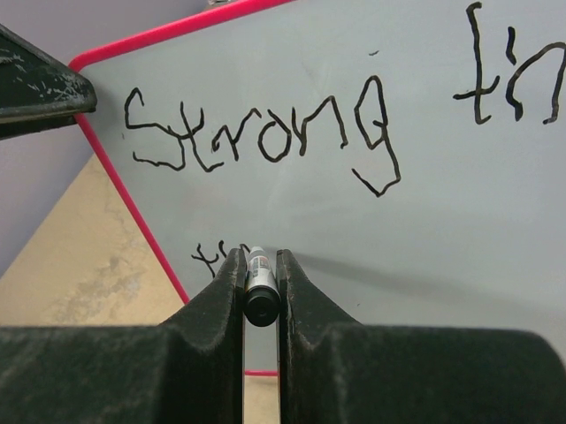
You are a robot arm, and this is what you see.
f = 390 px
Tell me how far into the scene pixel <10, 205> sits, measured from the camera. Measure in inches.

21.6 inches, roughly.

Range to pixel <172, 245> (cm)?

It's about 25.7 centimetres away.

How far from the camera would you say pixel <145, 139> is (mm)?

210 millimetres, roughly.

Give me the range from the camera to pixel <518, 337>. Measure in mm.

35 millimetres, roughly.

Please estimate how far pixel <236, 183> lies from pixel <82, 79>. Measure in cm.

Close to 9.2 centimetres.

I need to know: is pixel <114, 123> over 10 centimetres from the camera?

Yes.

